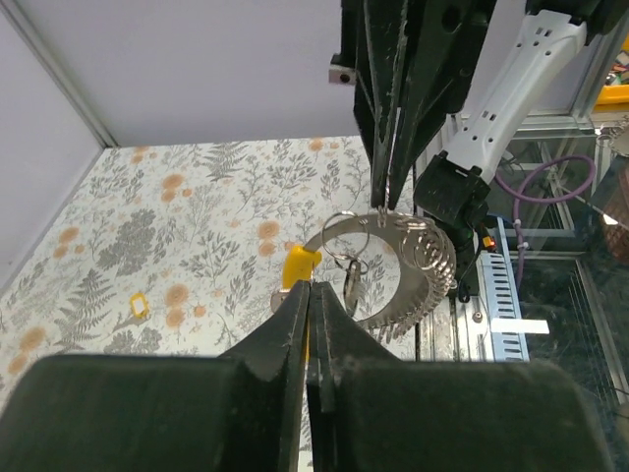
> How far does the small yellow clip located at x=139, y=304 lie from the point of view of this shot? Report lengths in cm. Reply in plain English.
The small yellow clip located at x=139, y=304 is at a depth of 60.4 cm.
